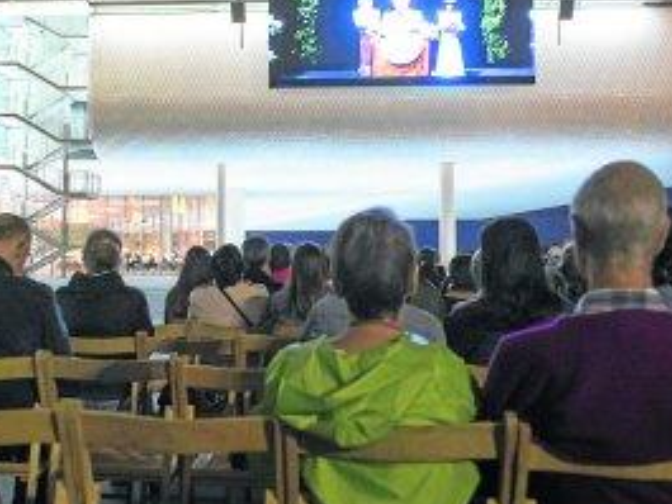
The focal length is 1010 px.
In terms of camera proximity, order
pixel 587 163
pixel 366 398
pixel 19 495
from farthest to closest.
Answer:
pixel 587 163 → pixel 19 495 → pixel 366 398

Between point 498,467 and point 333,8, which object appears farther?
point 333,8

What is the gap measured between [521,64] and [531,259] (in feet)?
67.5

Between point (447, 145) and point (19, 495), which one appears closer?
point (19, 495)

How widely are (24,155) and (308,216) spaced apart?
61.0ft

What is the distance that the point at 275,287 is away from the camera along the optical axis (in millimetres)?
8248

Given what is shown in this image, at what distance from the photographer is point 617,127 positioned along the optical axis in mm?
26043

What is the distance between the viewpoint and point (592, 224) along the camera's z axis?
275 centimetres

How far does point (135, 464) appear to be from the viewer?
406cm

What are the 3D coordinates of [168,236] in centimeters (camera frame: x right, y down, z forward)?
(-623, -56, 3701)

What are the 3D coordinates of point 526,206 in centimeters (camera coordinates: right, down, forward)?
(747, -178, 4087)

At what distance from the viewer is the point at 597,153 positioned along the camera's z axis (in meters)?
27.5

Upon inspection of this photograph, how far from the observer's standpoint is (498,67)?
24084mm

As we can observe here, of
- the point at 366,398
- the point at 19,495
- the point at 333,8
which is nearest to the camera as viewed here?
the point at 366,398

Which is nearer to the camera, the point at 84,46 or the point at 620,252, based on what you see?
the point at 620,252

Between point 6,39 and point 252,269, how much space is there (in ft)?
66.8

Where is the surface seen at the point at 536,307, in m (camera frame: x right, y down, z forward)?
(0.82, 0.23, 4.23)

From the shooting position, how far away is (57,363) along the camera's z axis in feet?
12.4

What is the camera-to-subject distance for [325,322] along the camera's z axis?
4.54 metres

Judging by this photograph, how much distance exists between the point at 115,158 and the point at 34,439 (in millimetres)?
26413

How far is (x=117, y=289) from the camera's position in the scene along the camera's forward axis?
19.0 feet

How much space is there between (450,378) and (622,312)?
0.45 m

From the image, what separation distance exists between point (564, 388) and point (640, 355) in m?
0.19
